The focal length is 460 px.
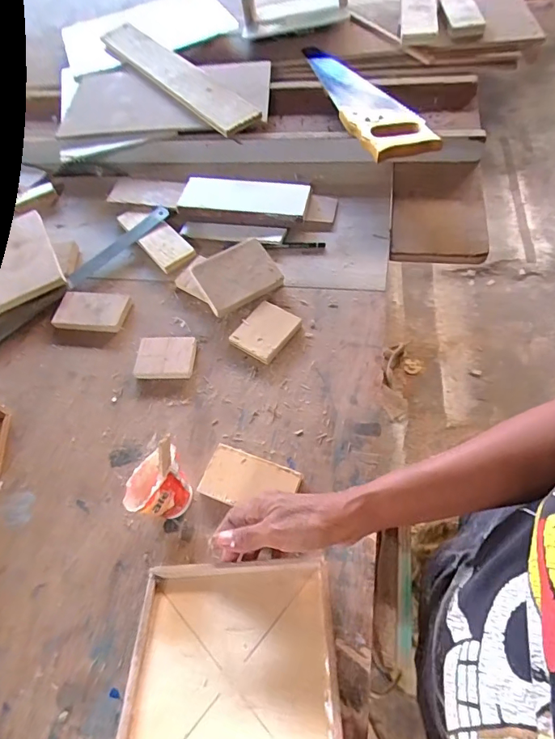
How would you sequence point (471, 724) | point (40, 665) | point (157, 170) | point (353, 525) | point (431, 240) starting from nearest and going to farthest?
point (471, 724)
point (353, 525)
point (40, 665)
point (431, 240)
point (157, 170)

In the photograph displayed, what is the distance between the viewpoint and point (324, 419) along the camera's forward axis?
1.686 ft

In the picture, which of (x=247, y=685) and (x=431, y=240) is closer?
(x=247, y=685)

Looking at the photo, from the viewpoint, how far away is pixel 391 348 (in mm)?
1598

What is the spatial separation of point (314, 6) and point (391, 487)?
137.6cm

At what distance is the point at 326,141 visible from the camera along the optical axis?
2.505 feet

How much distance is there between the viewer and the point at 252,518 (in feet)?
1.267

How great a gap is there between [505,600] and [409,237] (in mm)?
503

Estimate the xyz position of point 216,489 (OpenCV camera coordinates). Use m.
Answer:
(-0.062, 0.122, 0.471)

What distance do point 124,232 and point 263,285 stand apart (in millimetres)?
266

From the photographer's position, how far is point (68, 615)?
43.5 centimetres

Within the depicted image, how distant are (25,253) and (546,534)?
0.720 metres

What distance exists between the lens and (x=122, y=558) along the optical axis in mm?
458

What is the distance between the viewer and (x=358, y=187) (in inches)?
29.52

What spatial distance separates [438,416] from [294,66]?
1.016 metres

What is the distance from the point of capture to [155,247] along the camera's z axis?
0.673 m

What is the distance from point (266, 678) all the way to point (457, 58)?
1.158m

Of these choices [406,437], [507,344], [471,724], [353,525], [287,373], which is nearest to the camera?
[471,724]

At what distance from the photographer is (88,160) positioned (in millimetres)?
805

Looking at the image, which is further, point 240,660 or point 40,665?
point 40,665

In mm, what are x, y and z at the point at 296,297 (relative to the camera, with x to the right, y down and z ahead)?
(25, -95, 614)

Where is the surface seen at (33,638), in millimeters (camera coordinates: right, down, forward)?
(-225, 248, 427)

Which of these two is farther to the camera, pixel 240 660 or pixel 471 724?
pixel 240 660
